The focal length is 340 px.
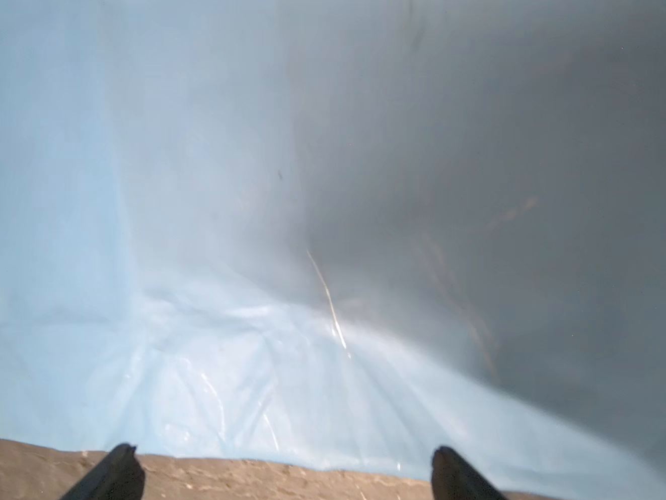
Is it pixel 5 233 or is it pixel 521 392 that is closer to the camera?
pixel 521 392

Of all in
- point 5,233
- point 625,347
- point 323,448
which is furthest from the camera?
point 5,233

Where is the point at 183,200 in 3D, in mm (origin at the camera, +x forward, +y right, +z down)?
(137, -64, -19)

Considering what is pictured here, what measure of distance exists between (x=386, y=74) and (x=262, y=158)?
0.050 m

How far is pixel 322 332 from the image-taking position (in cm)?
13.3

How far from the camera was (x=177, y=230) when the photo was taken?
0.139 meters

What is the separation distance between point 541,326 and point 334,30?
11.4cm

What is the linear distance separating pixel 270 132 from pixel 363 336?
3.14 inches

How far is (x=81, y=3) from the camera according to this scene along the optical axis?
0.137 meters

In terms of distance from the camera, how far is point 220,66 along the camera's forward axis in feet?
0.420

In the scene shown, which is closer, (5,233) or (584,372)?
(584,372)

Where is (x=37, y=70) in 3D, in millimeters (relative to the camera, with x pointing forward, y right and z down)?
(146, -139, -78)

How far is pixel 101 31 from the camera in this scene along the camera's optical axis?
136 millimetres

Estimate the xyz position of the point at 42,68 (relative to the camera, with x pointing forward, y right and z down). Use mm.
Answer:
(145, -135, -79)

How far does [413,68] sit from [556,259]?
7.3cm

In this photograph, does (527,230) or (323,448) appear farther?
(323,448)

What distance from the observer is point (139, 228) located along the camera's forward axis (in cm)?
14.3

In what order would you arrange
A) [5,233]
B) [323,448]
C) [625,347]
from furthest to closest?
[5,233] → [323,448] → [625,347]

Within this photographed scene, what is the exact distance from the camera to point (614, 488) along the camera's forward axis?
12.0 cm

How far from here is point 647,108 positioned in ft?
0.354

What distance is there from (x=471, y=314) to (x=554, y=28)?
8.3 centimetres

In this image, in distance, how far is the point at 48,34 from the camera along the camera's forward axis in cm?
14.2

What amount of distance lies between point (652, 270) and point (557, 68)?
0.062 m
